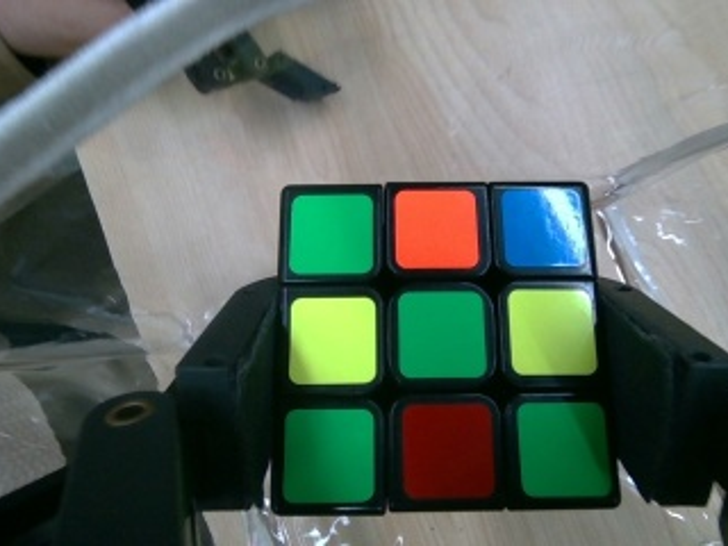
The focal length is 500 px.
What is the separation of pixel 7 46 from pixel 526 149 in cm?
27.5

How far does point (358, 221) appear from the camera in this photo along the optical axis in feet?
0.30

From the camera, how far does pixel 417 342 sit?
0.282 feet

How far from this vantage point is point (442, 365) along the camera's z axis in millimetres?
85

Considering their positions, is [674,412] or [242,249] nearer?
[674,412]

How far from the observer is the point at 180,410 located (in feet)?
0.22

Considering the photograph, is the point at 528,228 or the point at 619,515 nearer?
the point at 528,228

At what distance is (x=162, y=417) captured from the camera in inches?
2.53

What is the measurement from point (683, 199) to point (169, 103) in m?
0.29

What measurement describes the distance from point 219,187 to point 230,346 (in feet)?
0.73

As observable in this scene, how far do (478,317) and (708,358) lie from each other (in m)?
0.04

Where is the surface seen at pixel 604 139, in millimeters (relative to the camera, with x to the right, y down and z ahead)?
(134, -75, 269)

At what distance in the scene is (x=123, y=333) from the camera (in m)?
0.28

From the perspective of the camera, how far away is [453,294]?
0.09 m

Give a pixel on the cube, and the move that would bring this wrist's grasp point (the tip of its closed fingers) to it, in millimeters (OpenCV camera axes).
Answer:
[442, 342], offset (-1, 6, -26)

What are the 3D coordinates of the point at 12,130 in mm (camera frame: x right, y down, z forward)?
(-47, -19, 68)

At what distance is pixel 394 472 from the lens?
8.1cm
